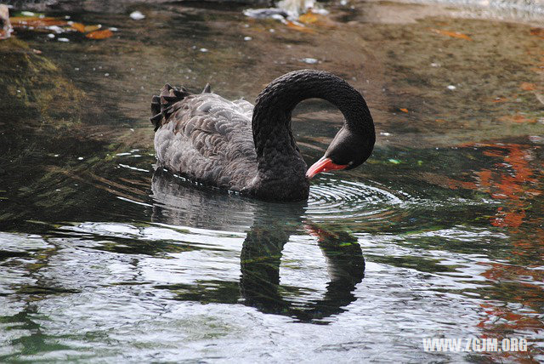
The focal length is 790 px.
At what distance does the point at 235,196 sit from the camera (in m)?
5.78

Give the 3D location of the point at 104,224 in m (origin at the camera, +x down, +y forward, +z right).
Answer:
(0.26, 4.84, -1.03)

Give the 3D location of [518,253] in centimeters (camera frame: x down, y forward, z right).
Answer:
(42, 465, 146)

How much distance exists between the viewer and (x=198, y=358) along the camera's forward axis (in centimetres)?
337

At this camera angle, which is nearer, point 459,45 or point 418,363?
point 418,363

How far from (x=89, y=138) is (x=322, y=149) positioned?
197cm

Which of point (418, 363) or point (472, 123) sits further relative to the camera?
point (472, 123)

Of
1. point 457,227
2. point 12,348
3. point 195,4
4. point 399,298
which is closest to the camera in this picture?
point 12,348

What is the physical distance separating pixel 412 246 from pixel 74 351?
2207 millimetres

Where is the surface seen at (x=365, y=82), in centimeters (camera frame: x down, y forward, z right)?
(-113, 895, 107)

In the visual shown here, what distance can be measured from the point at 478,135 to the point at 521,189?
149 centimetres

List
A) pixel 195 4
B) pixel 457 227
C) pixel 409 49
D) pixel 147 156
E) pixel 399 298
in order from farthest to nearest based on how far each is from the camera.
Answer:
pixel 195 4 → pixel 409 49 → pixel 147 156 → pixel 457 227 → pixel 399 298

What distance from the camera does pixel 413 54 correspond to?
33.9 feet

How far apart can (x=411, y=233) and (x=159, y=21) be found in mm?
7281

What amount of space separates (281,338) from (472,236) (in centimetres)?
189

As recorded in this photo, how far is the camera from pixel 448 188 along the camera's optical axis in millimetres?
5887

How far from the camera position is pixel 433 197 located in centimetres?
568

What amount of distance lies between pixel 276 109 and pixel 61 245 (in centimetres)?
203

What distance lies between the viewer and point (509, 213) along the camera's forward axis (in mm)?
5348

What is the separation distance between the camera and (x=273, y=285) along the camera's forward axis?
4117 mm

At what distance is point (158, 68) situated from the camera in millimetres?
8953

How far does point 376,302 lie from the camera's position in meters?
3.96

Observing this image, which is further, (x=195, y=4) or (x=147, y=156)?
(x=195, y=4)
